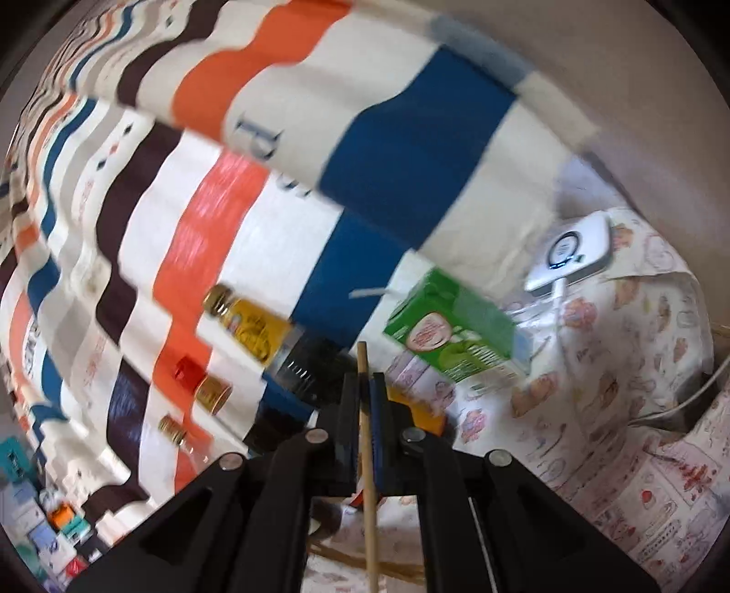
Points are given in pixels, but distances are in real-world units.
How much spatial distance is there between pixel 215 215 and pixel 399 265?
6.91 inches

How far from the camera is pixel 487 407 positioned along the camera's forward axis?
206mm

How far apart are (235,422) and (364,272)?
0.20 m

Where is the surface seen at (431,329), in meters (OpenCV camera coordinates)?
(0.050, 0.015, 0.200)

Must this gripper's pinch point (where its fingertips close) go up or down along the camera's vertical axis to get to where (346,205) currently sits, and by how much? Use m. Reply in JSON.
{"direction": "up", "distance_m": 0.092}

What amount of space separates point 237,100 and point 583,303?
0.902ft

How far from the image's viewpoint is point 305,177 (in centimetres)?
13.9

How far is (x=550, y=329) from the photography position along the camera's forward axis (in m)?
0.18

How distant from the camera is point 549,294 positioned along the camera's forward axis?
196mm

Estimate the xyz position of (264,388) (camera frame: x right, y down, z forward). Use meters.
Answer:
(-0.101, 0.083, 0.266)

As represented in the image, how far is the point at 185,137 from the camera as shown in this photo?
21.0 cm

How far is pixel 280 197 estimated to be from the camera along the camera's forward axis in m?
0.23

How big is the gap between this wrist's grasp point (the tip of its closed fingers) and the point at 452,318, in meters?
0.09

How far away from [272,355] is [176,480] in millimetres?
350

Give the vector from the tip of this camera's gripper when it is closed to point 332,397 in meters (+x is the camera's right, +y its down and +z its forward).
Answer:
(-0.025, 0.033, 0.077)

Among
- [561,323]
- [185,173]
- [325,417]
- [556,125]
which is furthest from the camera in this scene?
[185,173]

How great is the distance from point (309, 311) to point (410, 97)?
0.19 m

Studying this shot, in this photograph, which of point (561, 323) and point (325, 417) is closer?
point (325, 417)

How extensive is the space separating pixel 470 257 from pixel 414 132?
71 mm

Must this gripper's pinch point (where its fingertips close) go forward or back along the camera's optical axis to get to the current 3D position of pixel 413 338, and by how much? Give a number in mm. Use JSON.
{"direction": "forward", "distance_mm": 85}

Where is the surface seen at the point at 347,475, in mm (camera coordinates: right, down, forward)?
(-4, 48, 69)

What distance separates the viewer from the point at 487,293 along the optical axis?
142mm

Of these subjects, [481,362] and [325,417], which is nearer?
[325,417]

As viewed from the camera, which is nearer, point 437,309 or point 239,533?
point 239,533

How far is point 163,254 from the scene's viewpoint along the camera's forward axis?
221 millimetres

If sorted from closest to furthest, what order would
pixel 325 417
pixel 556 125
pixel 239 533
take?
pixel 239 533 < pixel 325 417 < pixel 556 125

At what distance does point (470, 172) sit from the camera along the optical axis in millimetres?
121
